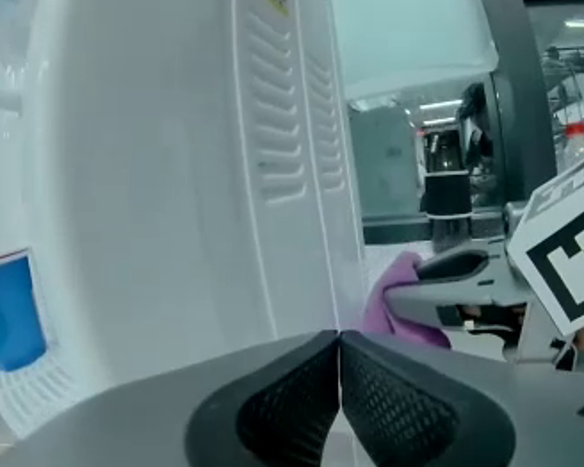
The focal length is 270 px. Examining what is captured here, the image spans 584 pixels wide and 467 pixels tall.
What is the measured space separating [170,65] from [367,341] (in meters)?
0.14

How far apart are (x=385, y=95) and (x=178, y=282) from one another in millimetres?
700

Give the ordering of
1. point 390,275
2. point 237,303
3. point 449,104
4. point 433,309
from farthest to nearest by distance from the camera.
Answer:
1. point 449,104
2. point 390,275
3. point 433,309
4. point 237,303

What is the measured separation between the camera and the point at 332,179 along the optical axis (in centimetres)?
22.6

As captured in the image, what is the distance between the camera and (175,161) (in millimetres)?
110

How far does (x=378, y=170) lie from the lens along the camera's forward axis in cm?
104.2

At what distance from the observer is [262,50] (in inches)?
5.41

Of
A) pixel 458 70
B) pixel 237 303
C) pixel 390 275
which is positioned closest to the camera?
pixel 237 303

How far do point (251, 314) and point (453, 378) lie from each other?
3.84 inches

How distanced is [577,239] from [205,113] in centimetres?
19.5

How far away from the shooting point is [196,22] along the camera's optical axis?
10.8cm

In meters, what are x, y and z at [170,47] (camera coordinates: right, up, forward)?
(-0.058, 0.082, 0.102)

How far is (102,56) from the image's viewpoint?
0.08 meters

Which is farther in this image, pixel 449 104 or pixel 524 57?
pixel 449 104

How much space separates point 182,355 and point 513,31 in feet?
2.44

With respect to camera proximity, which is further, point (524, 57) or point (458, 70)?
point (458, 70)

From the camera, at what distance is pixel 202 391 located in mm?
70

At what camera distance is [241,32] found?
0.393 feet

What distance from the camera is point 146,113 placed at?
0.10 meters

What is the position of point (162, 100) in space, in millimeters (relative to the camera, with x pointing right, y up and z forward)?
(-57, 55, 103)

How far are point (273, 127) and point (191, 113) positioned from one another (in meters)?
0.05

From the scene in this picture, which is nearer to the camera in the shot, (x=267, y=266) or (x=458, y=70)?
(x=267, y=266)

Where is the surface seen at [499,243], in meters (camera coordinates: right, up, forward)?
(0.173, -0.012, 0.187)
